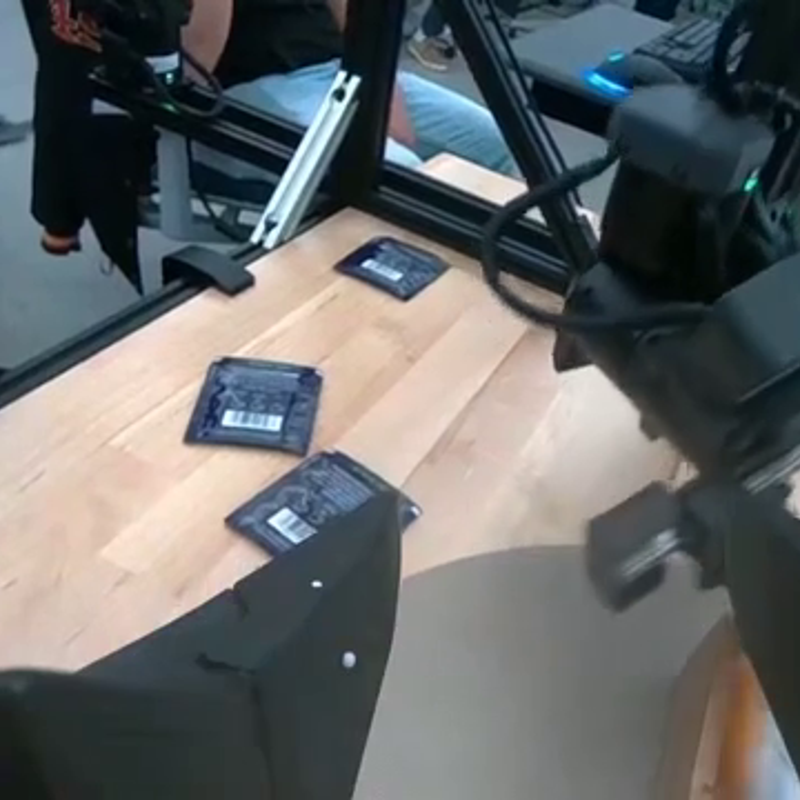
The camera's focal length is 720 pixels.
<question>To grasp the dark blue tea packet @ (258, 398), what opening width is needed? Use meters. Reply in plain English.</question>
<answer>The real-world width of the dark blue tea packet @ (258, 398) is close to 0.065 m.</answer>
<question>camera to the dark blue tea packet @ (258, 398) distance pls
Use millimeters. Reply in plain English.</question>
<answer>The depth of the dark blue tea packet @ (258, 398) is 414 mm.</answer>
